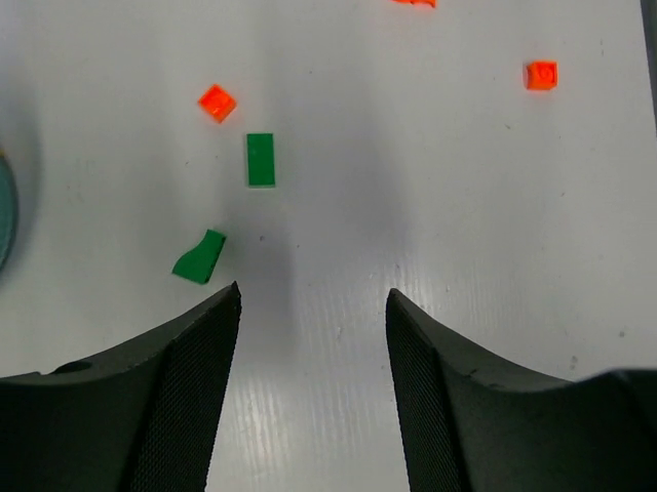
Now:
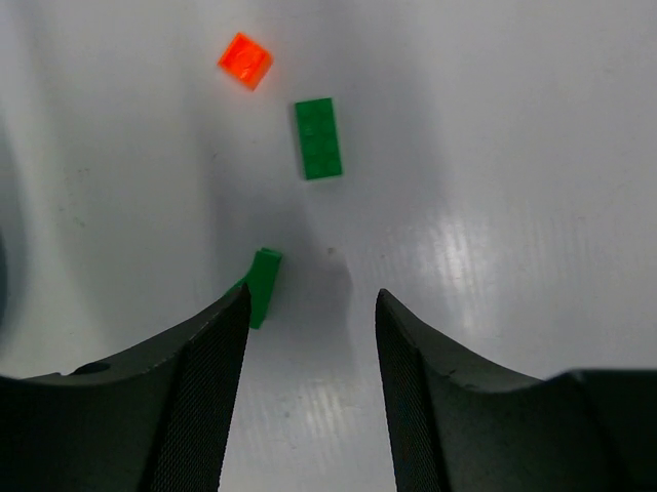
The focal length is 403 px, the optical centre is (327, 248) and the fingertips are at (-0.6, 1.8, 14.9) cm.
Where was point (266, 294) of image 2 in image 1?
[211, 262]
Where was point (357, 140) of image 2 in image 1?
[288, 164]
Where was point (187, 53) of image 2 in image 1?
[176, 93]
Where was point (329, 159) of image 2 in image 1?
[266, 174]
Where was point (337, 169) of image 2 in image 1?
[271, 181]
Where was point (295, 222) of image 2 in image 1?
[238, 215]
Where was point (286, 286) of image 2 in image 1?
[226, 260]
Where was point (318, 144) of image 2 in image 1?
[259, 163]
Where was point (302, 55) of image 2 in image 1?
[256, 103]
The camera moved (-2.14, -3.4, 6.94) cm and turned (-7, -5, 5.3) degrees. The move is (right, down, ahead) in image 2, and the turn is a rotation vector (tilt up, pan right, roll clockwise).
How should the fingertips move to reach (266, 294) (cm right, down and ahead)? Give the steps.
Same point in image 1: (211, 262)
Lens distortion: small
Corrected for the turn = (211, 262) rotated by (7, 5, -5.3) degrees = (248, 222)
Shift in y = 222 - 294 = -72 px
Pixels from centre = 222 - 248 = -26 px
Depth = (focal length × move down - pixels from centre × move ahead) / shift = (403 × (-3.4) - (-26) × 6.94) / (-72) = (-1370.2 - (-180.44)) / (-72) = -1189.76 / (-72) = 16.5 cm
Right of the camera = (x - centre x) × depth / focal length = (266 - 327) × 16.5 / 403 = -2.5 cm
Down from the camera = (y - centre y) × depth / focal length = (294 - 248) × 16.5 / 403 = 1.9 cm
From the fingertips = (right, down, depth) - fingertips = (-2.5, 1.9, 16.5) - (-0.6, 1.8, 14.9) = (-1.9, 0.1, 1.6) cm
Between the fingers? maybe
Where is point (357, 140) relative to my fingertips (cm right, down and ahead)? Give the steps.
Same point in image 1: (288, 164)
Lens distortion: small
Corrected for the turn = (288, 164) rotated by (7, 5, -5.3) degrees = (312, 114)
Shift in x = 312 - 357 = -45 px
Pixels from centre = 312 - 327 = -15 px
Depth = (focal length × move right - pixels from centre × move ahead) / shift = (403 × (-2.14) - (-15) × 6.94) / (-45) = (-862.42 - (-104.1)) / (-45) = -758.32 / (-45) = 16.9 cm
Right of the camera = (x - centre x) × depth / focal length = (357 - 327) × 16.9 / 403 = 1.3 cm
Down from the camera = (y - centre y) × depth / focal length = (140 - 248) × 16.9 / 403 = -4.5 cm
From the fingertips = (right, down, depth) - fingertips = (1.3, -4.5, 16.9) - (-0.6, 1.8, 14.9) = (1.9, -6.3, 2.0) cm
Between the fingers? no
